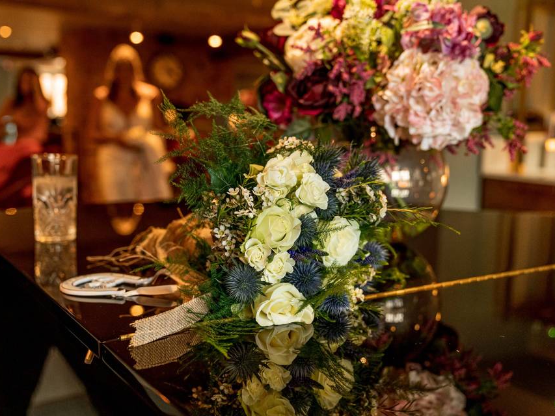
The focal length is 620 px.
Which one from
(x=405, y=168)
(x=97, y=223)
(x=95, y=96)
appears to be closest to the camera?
(x=405, y=168)

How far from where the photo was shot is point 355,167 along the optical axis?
2.52 ft

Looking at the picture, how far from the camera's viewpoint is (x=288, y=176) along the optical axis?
0.68 metres

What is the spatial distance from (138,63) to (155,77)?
303mm

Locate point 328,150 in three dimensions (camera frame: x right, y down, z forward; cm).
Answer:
(6, -7, 74)

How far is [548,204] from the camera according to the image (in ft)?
11.1

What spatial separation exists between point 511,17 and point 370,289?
285cm

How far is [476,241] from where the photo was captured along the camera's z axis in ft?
4.50

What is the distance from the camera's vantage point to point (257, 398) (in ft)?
1.72

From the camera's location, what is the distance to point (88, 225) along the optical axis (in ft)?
4.66

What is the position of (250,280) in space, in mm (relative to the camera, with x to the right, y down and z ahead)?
(-29, 80, 680)

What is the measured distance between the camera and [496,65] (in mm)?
1141

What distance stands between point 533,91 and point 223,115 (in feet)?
12.8

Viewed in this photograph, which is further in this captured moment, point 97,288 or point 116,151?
point 116,151

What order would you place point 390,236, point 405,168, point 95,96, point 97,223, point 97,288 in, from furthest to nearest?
point 95,96, point 97,223, point 405,168, point 390,236, point 97,288

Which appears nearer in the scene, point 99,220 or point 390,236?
point 390,236

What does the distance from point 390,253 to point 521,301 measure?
1.03 ft

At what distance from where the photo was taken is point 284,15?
1.25 metres

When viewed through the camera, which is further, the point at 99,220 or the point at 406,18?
the point at 99,220

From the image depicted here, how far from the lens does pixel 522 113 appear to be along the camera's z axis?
4.17 meters

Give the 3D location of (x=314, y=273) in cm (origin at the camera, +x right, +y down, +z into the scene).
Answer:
(4, 7, 70)

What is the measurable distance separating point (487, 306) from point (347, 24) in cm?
53

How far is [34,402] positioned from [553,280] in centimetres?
90
